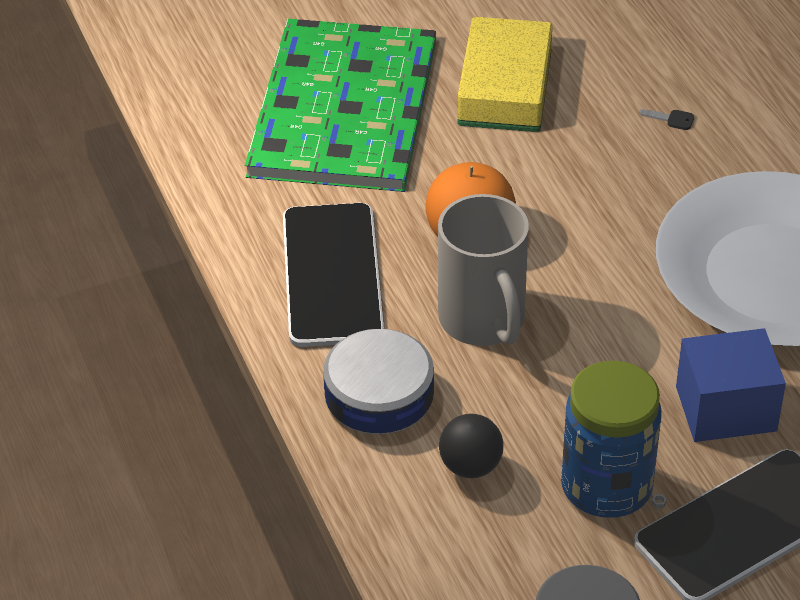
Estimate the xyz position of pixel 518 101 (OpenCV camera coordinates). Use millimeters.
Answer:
(103, -173, 1800)

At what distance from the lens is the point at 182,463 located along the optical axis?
8.412 ft

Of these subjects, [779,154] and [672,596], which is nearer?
[672,596]

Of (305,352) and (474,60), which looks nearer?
(305,352)

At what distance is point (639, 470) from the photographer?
148.8 cm

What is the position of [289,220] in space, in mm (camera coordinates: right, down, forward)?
(-93, -67, 1739)

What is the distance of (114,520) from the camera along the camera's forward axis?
8.214 feet

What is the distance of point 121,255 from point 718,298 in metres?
1.312

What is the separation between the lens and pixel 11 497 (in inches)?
99.63

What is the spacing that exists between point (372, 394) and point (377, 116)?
0.343 meters

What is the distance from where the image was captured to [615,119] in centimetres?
183.4

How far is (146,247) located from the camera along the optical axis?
111.38 inches

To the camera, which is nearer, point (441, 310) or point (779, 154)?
point (441, 310)

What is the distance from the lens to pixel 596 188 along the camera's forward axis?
177.3 centimetres

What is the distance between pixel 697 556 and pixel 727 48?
0.590 m

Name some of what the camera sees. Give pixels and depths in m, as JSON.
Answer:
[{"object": "can", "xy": [378, 381], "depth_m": 1.576}, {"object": "ball", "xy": [471, 445], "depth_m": 1.521}]

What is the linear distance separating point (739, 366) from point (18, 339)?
4.540 feet

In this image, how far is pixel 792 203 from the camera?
5.703 feet
